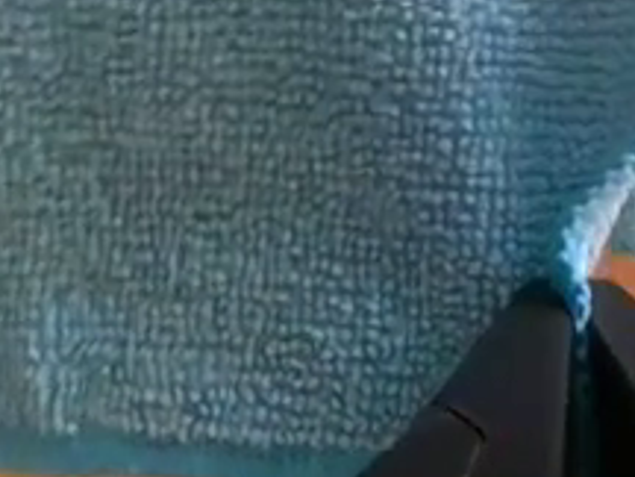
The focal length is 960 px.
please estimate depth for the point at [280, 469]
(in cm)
13.8
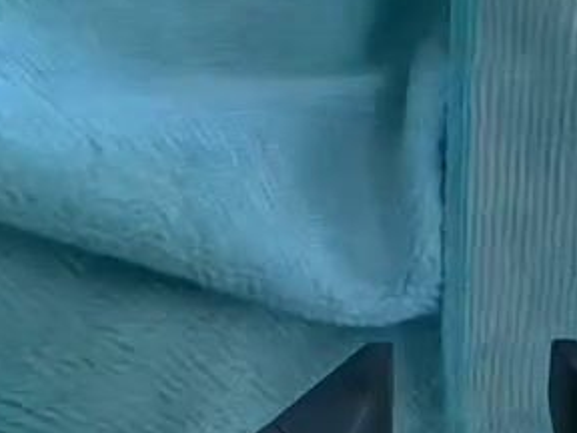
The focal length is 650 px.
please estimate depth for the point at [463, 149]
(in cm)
13.1
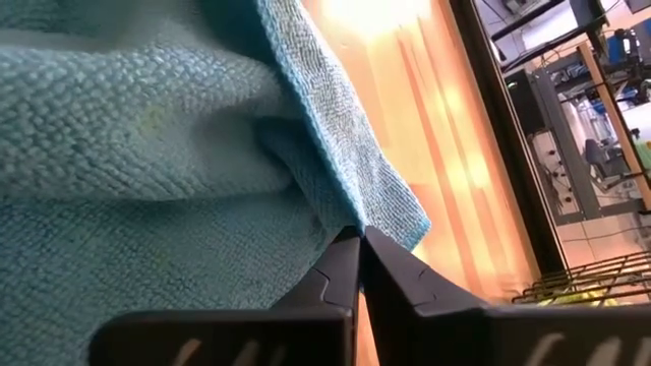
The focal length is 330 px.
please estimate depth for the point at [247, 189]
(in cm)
11.0
